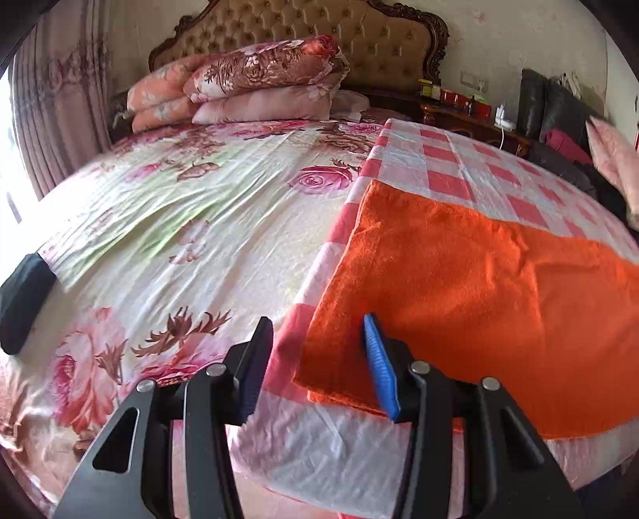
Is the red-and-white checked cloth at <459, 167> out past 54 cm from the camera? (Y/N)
N
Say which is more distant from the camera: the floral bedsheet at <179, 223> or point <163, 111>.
point <163, 111>
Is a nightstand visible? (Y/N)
Y
